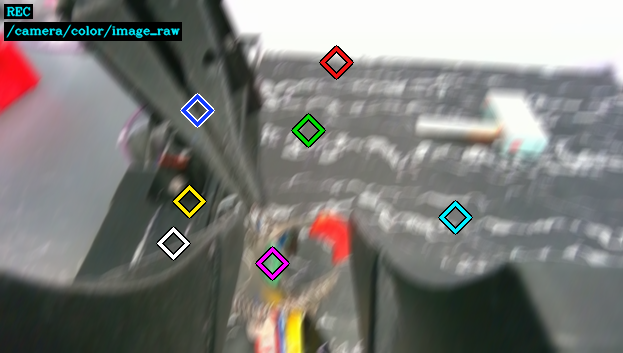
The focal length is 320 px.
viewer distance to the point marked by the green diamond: 19.2 inches
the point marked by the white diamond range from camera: 14.2 inches
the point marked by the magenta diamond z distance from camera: 7.1 inches
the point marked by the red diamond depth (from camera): 24.4 inches
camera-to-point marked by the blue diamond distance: 6.4 inches
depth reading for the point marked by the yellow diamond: 15.3 inches
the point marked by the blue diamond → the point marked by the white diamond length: 9.7 inches
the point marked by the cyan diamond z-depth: 15.5 inches
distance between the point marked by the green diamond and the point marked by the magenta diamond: 13.1 inches
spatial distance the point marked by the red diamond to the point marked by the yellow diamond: 15.5 inches
